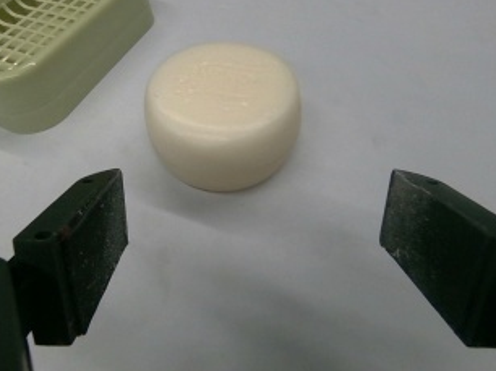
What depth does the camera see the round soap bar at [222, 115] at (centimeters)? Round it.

13

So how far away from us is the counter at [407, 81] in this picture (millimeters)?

193

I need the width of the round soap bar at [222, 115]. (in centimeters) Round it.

6

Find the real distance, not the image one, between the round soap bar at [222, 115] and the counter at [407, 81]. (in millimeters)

122

